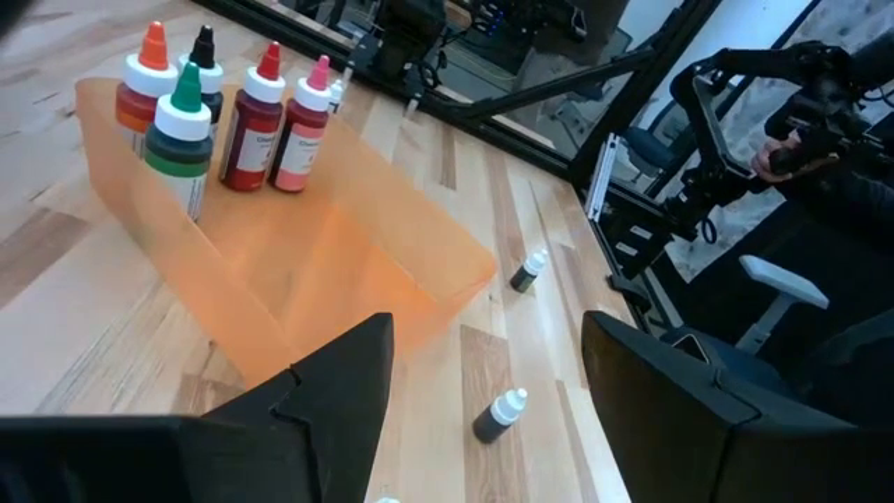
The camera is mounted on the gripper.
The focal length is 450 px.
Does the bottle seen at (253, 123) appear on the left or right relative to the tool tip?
left
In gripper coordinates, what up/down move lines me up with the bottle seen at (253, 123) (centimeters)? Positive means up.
3.3
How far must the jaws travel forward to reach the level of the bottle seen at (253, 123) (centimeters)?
26.1
